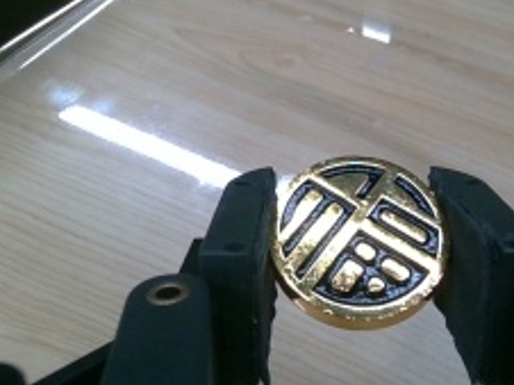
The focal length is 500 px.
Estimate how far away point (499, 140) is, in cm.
22.3
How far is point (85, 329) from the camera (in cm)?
17.3
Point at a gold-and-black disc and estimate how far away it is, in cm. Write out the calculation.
Location: (360, 235)
Edge pixels: (359, 158), (359, 326)
Size in the image = 326 - 158 = 168 px
Actual size ≈ 3.2 cm
Distance from the camera = focal length * actual size / size in the image = 500 * 3.2 / 168 = 9.5 cm
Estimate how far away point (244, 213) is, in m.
0.084
